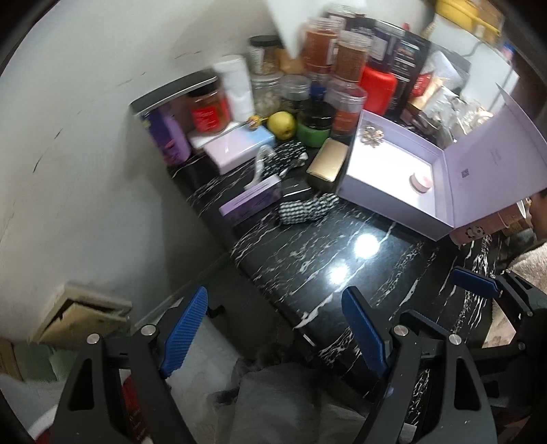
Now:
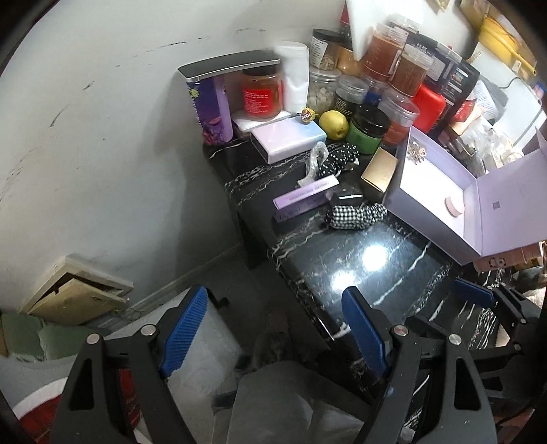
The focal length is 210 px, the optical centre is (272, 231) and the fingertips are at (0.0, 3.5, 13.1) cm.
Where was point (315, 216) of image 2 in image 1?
[267, 215]
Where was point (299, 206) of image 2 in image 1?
[248, 209]
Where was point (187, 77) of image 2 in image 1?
[137, 111]
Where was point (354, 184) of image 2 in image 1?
[302, 179]
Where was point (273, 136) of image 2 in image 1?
[223, 148]
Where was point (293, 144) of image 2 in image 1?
[241, 152]
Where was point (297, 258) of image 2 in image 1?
[253, 256]
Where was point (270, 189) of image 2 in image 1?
[224, 197]
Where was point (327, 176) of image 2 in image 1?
[269, 176]
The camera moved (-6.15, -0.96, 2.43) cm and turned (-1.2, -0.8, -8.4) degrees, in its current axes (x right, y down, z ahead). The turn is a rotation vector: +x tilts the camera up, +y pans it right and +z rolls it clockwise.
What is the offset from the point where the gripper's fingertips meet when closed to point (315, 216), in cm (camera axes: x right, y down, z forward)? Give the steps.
In image 1: (267, 215)
Lens distortion: small
Corrected for the turn = (267, 215) rotated by (1.2, 0.8, 8.4) degrees = (273, 210)
Parallax in x = 273 - 315 = -42 px
Pixels from centre = 273 - 272 = 1 px
Depth = (focal length · move right - pixels from centre · move ahead) / parallax = (210 · (-6.15) - 1 · 2.43) / (-42) = (-1291.5 - 2.43) / (-42) = -1293.93 / (-42) = 30.8 cm
Right of the camera = (x - centre x) · depth / focal length = (315 - 272) · 30.8 / 210 = 6.3 cm
Down from the camera = (y - centre y) · depth / focal length = (216 - 231) · 30.8 / 210 = -2.2 cm
Offset = (right, down, depth) - fingertips = (6.3, -2.2, 30.8) - (0.0, 3.5, 13.1) = (6.3, -5.7, 17.7) cm
Is that point where the fingertips would close? no
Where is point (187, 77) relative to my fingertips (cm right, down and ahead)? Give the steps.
In image 1: (137, 111)
Lens distortion: too large to triangulate
Depth by eye ≈ 19.7 cm
Right of the camera ≈ -10.7 cm
Down from the camera ≈ -19.5 cm
Offset = (right, down, depth) - fingertips = (-10.7, -19.5, 19.7) - (0.0, 3.5, 13.1) = (-10.7, -23.0, 6.6) cm
Is that point where the fingertips would close? no
